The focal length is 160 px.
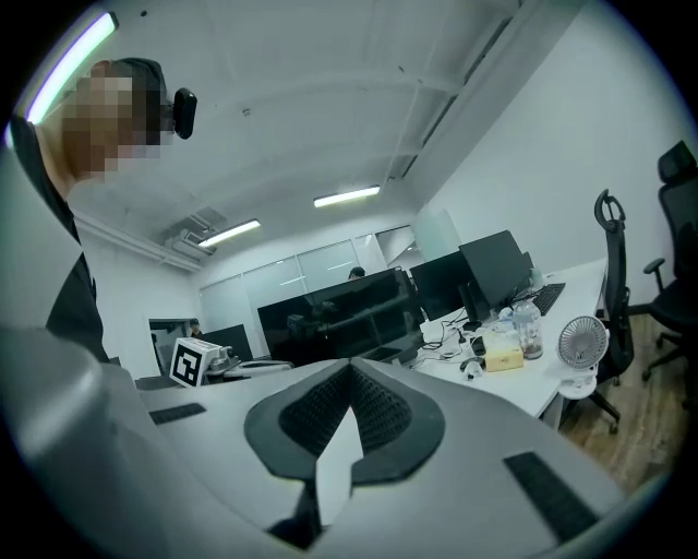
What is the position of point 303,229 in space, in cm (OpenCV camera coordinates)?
(-96.7, -96.9, 320.0)

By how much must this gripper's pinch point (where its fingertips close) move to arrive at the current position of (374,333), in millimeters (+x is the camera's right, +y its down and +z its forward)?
(100, 172, 532)

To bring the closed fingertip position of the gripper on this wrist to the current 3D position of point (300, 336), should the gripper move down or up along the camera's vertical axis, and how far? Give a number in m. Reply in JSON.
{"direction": "down", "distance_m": 0.176}

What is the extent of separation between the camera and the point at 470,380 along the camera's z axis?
420 mm

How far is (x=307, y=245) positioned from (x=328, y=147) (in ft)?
5.95

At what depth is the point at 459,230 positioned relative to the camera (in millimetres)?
2473

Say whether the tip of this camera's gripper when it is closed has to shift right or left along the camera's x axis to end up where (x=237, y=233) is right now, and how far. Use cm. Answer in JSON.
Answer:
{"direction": "left", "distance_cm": 192.1}

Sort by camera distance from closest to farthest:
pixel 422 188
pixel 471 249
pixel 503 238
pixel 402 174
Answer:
pixel 471 249 < pixel 503 238 < pixel 422 188 < pixel 402 174

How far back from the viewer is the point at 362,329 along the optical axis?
0.64m

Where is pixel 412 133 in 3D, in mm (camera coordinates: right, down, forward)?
(1160, -2718, 2419)

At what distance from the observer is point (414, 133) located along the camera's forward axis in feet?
7.98

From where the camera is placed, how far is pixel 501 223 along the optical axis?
169.6cm

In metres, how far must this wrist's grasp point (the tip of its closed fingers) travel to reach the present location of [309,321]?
0.54

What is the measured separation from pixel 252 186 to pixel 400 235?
3.00m

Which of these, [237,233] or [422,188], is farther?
[422,188]

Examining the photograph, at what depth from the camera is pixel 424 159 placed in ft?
8.95

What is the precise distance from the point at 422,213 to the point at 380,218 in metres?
0.89

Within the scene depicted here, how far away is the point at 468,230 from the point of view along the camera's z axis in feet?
7.52

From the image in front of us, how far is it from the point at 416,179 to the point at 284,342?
395.2cm

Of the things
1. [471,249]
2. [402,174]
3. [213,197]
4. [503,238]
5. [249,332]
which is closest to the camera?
[471,249]

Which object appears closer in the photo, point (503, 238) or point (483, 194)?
point (503, 238)

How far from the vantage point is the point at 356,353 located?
618 mm

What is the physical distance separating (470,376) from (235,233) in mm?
3253

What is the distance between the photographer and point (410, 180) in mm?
3408

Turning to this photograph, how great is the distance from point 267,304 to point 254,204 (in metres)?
2.08

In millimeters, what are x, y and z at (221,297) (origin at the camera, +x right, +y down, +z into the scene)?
(-2646, 408, 2850)

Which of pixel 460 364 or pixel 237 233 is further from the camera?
pixel 237 233
